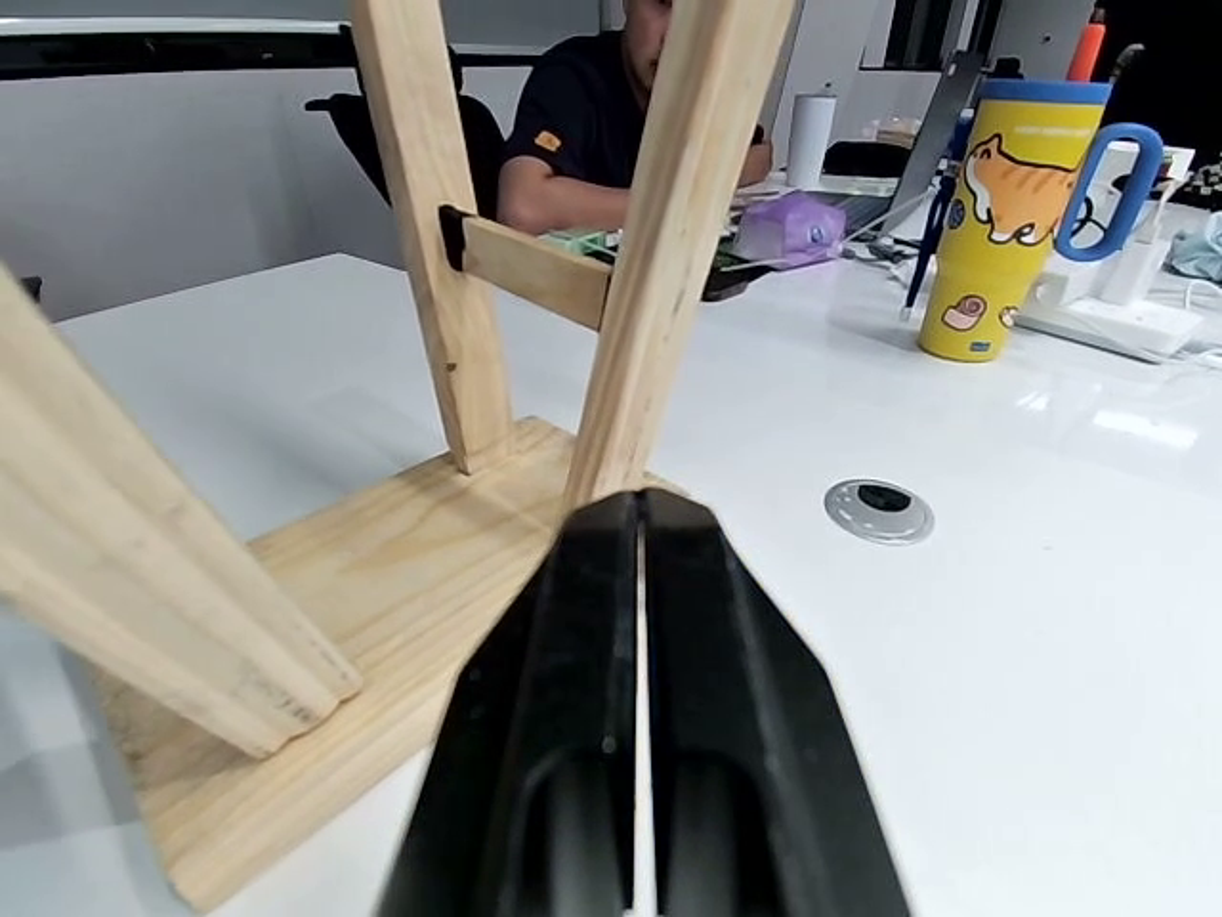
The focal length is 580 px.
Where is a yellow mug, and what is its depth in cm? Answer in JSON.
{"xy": [1037, 144], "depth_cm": 41.2}
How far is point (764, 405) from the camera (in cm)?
44.0
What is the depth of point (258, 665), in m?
0.16
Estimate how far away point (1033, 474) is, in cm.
36.3
